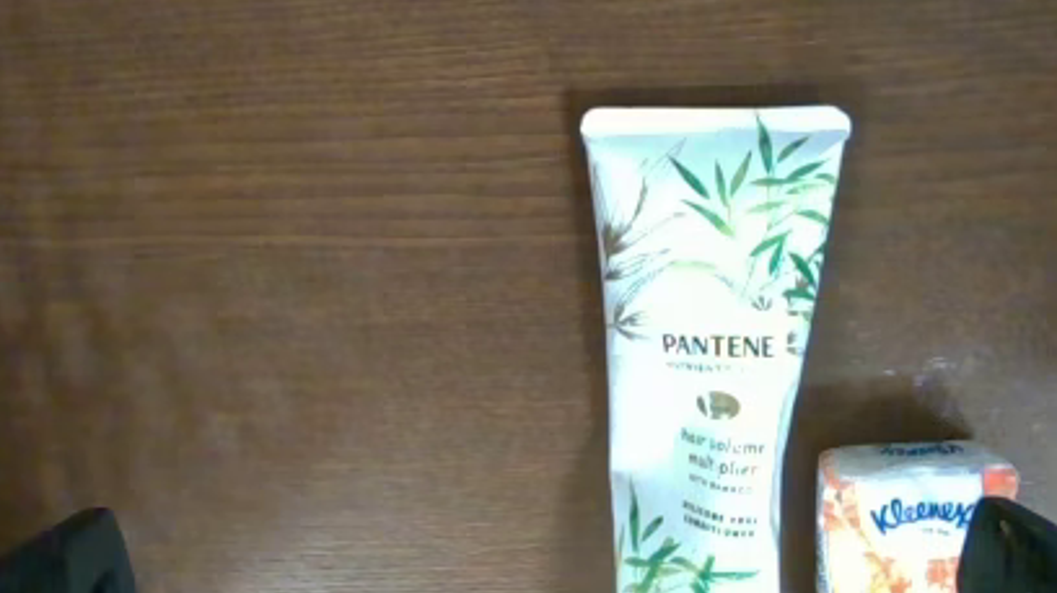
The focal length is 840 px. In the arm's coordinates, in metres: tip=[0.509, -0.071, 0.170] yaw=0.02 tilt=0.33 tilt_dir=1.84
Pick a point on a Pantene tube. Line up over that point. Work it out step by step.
Pantene tube: at (713, 177)
Where the gripper would land: (593, 283)
Gap right in the picture ≈ 0.035 m
Gap up in the picture ≈ 0.035 m
Picture right, in the arm's axes = (cos(yaw), sin(yaw)) = (cos(0.02), sin(0.02)) = (1.000, 0.020)
Picture up, in the arm's axes = (-sin(yaw), cos(yaw)) = (-0.020, 1.000)
Move = gap right × picture right + gap up × picture up = 0.035 × (1.000, 0.020) + 0.035 × (-0.020, 1.000) = (0.034, 0.036) m
Target = tip + move = (0.509, -0.071) + (0.034, 0.036) = (0.543, -0.035) m
Distance to move = √(0.034² + 0.036²) = 0.050 m
Lined up already (within 0.02 m)? 0.050 ≥ 0.02, so no
